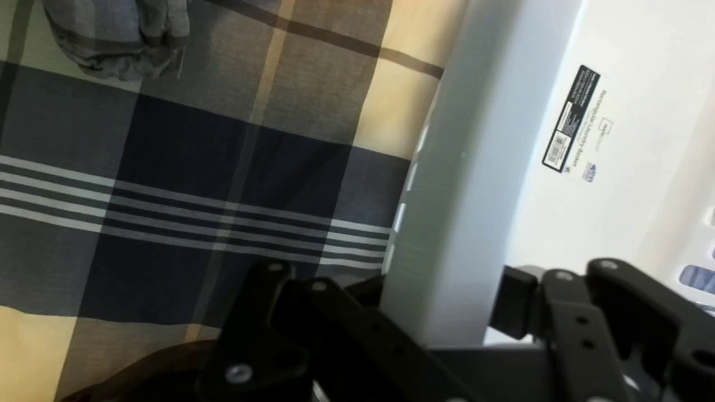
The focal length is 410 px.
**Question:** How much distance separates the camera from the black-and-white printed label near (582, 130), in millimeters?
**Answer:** 373 millimeters

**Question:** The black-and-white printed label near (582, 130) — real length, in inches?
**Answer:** 3.7 inches

